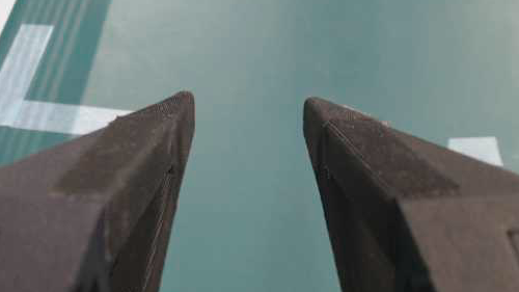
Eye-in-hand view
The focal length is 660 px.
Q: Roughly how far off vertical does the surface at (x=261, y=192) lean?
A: 90°.
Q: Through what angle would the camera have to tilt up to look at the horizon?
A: 52°.
